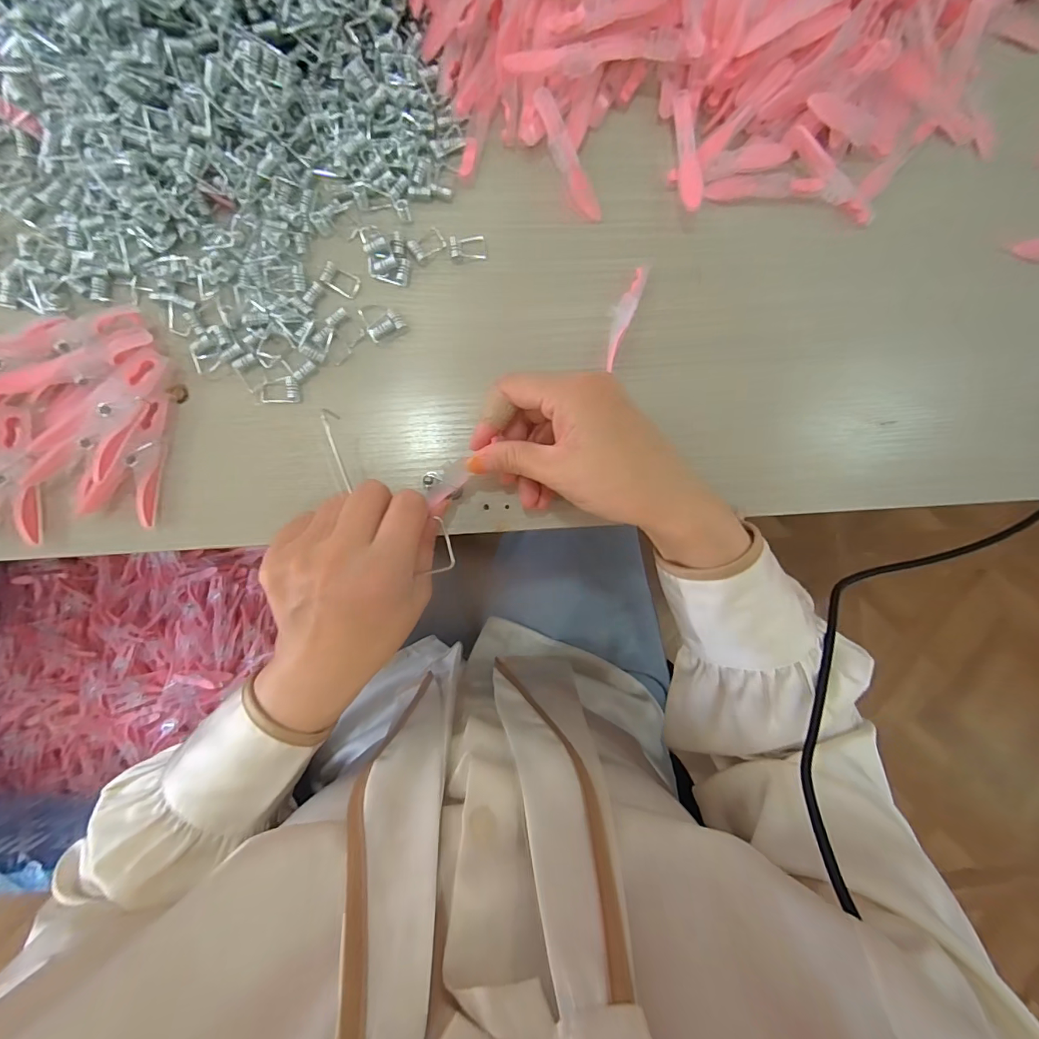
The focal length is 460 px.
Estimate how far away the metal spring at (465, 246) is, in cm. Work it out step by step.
Opposite edges: (448, 249), (486, 247)
Physical size ~ 2.4 cm
Size in the image = sqrt((486 - 448)**2 + (249 - 247)**2) = 38 px
Distance = focal length * physical size / size in the image = 460 * 2.4 / 38 = 29.1 cm
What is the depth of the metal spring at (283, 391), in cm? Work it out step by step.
Opposite edges: (260, 391), (301, 391)
Physical size ~ 2.6 cm
Size in the image = 301 - 260 = 41 px
Distance = focal length * physical size / size in the image = 460 * 2.6 / 41 = 29.2 cm
